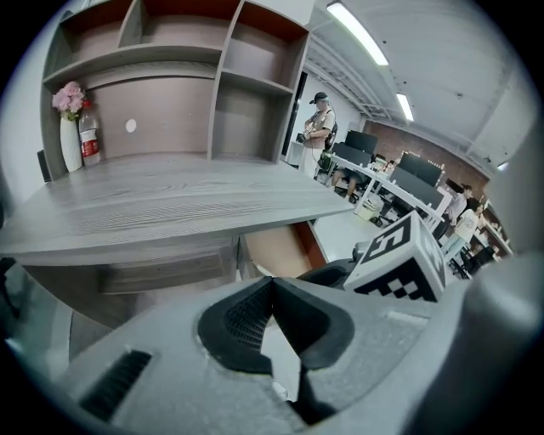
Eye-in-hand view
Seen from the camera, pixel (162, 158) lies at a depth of 31.0 centimetres.
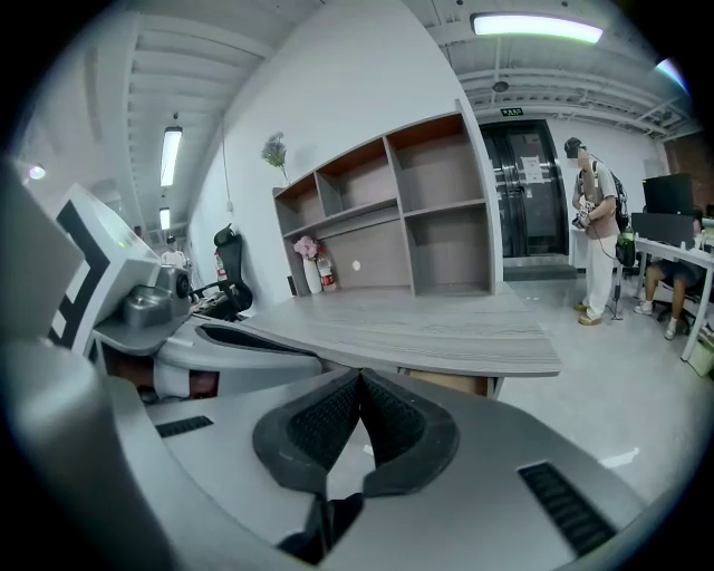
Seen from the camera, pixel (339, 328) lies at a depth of 44.8 centimetres.
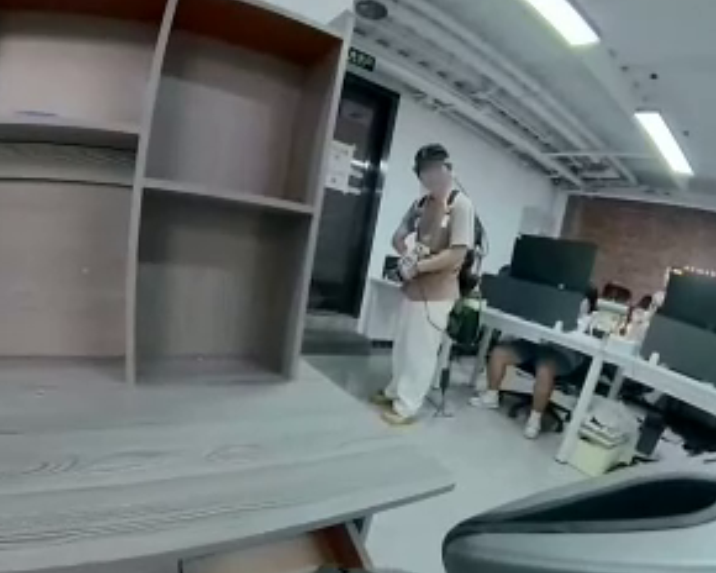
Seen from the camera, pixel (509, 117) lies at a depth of 421.9 centimetres.
